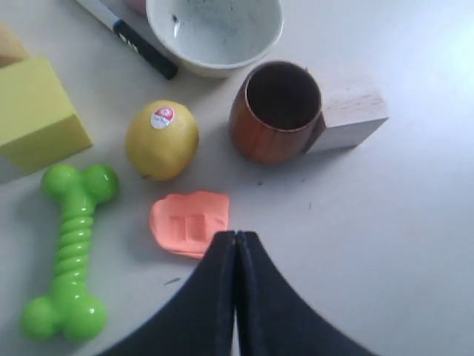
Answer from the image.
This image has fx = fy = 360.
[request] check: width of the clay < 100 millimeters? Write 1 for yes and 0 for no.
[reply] 1
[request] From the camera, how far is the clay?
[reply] 315 millimeters
